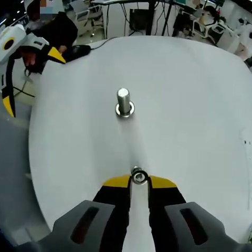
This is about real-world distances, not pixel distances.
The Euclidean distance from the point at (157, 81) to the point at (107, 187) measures 9.7 inches.
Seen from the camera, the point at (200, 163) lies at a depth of 7.1 inches.
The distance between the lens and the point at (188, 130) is 8.0 inches.
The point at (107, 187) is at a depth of 3.2 inches.
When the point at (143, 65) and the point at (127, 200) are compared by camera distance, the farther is the point at (143, 65).
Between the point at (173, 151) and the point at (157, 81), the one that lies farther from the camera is the point at (157, 81).
